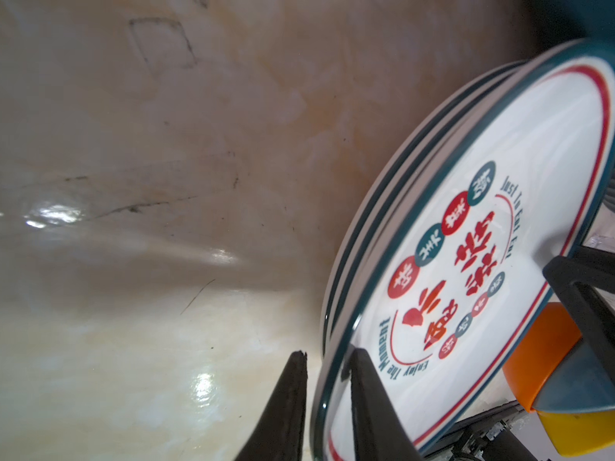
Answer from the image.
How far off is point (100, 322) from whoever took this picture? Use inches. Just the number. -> 4
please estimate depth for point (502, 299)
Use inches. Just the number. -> 6
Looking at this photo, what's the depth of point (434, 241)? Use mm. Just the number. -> 103
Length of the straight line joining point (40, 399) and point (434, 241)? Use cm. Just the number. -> 15
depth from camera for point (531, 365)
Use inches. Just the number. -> 9
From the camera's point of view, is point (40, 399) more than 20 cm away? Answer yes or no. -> No.
